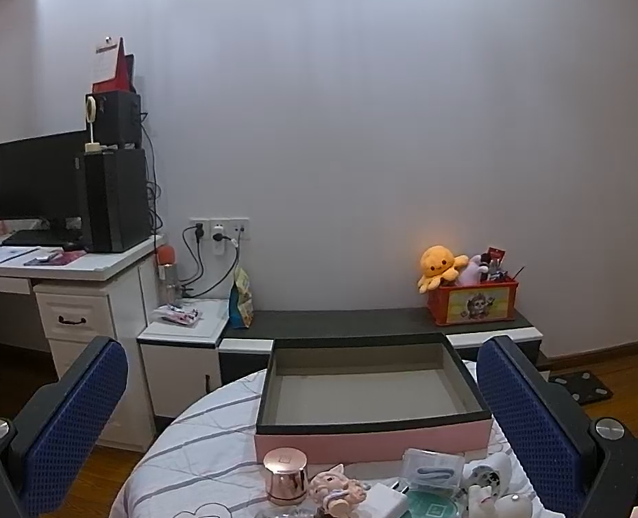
The distance separating the red toy crate at [476, 301] and the rose-gold cap at [285, 475] is roughly 1.28 m.
From the low cabinet at [376, 322] to the teal round tin at [427, 511] it is 1.27 m.
From where the picture was taken, the rose-gold cap at [285, 475] is about 0.38 m away.
The camera sees the red toy crate at [476, 301] at a depth of 1.51 m.
Between the spot at pixel [517, 413] and the teal round tin at [427, 511], the greater distance from the camera belongs to the teal round tin at [427, 511].
Of the two, the white charger at [379, 509] and the empty pink box at [369, 440], the one nearest the camera is the white charger.
